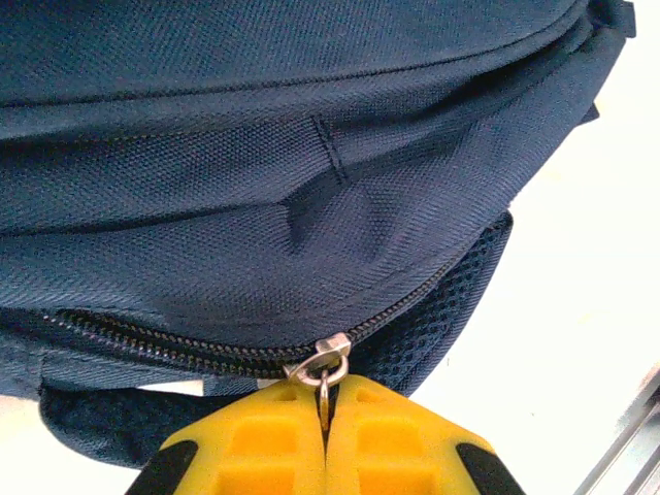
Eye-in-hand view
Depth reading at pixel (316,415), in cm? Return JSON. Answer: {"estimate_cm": 7.3}
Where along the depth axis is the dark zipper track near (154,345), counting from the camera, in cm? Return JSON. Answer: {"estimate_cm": 8.7}
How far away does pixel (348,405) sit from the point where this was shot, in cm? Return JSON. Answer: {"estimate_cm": 7.6}
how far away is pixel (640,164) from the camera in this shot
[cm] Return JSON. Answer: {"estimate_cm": 27.7}
